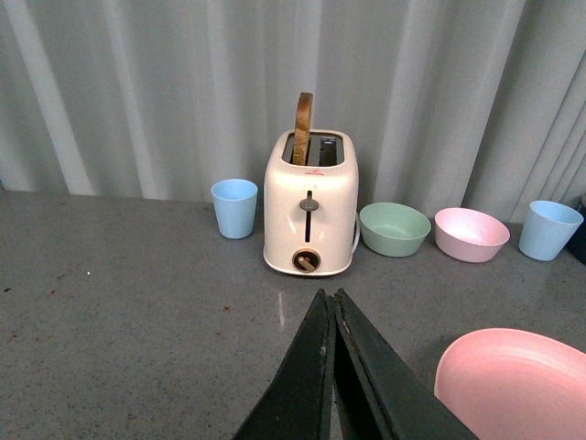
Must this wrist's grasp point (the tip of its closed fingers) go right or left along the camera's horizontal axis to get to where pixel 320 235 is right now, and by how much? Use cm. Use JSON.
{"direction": "right", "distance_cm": 2.9}

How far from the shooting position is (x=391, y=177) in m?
0.690

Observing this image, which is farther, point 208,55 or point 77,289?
point 208,55

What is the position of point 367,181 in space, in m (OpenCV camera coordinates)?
(0.145, -0.086, 0.707)

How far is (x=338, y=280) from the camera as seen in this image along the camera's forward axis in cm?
54.9

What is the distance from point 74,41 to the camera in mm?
608

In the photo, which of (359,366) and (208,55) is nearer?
(359,366)

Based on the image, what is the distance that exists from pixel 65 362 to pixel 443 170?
641 mm

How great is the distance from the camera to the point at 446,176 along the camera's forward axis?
2.183 feet

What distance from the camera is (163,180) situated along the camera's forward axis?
0.731 meters

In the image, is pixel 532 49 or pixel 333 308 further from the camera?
pixel 532 49

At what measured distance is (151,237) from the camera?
63.2cm

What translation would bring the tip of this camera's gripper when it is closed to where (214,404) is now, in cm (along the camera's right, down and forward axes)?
(-8.8, 16.0, 26.5)

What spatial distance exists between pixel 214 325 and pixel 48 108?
510mm

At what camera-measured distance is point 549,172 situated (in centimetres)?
64.4

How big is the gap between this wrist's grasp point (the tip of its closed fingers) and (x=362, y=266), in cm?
49.2

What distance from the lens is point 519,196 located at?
2.238 ft

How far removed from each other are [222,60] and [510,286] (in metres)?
0.567

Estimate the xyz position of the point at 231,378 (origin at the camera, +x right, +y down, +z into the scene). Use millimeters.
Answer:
(-67, 166, 395)

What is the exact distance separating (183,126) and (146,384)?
1.533 ft

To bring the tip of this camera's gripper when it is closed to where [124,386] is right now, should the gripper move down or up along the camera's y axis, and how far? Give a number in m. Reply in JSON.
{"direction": "down", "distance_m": 0.148}

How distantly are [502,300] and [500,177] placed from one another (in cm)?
25.4

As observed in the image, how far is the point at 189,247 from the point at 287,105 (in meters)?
0.297

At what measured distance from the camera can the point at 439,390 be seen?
0.352 meters

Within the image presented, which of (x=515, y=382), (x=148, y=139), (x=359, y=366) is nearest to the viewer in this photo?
(x=359, y=366)

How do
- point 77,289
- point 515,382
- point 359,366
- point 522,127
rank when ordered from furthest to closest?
point 522,127
point 77,289
point 515,382
point 359,366

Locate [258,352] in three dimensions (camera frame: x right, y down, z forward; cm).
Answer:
(-4.0, 14.8, 42.6)
